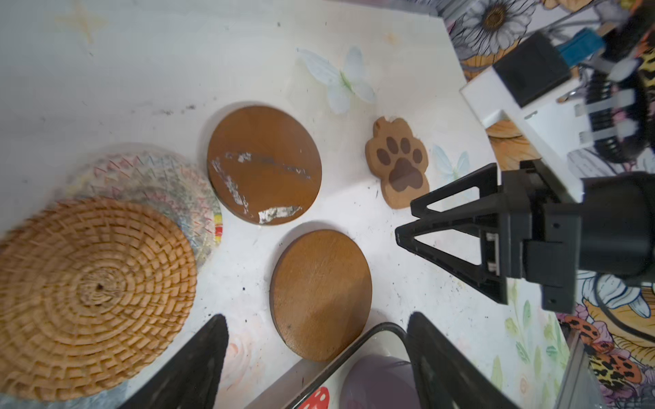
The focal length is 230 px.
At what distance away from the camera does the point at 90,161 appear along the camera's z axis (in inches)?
6.41

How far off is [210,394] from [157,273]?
10.5cm

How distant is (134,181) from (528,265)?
264 mm

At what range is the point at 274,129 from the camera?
0.23 metres

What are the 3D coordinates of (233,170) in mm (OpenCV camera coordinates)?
(-74, -21, 198)

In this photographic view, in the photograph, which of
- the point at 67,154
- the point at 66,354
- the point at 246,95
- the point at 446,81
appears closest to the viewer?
the point at 66,354

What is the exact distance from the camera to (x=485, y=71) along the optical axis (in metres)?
0.14

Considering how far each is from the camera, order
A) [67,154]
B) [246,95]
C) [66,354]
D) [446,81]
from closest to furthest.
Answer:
[66,354] < [67,154] < [246,95] < [446,81]

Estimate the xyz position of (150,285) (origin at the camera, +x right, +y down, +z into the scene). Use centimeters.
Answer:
(-11.3, 5.5, 15.4)

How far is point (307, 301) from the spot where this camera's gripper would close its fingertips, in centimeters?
12.0

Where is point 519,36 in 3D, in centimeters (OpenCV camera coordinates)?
(39.6, -29.6, 45.2)

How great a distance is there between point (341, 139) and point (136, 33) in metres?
0.21

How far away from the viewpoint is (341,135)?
0.28 m

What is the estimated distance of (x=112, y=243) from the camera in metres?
0.15

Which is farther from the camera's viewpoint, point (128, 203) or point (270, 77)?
point (270, 77)

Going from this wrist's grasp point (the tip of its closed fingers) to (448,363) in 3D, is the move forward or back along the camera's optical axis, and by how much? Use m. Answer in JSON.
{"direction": "back", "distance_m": 0.026}

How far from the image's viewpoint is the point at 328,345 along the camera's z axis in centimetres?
20.9

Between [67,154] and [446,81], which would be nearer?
[67,154]

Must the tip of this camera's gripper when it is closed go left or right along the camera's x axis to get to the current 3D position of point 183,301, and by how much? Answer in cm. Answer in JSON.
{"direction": "left", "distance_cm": 9.4}

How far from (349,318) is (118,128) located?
24.8 centimetres

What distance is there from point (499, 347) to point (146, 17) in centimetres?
58.3

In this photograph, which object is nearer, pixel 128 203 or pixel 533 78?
pixel 533 78

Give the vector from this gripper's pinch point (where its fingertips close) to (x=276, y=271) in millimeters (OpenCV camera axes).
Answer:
(-37, 10, 109)

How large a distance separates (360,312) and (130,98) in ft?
0.88

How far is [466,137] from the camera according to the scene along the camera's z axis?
1.419 feet

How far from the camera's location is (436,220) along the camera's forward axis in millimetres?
170

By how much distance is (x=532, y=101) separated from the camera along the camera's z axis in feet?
0.45
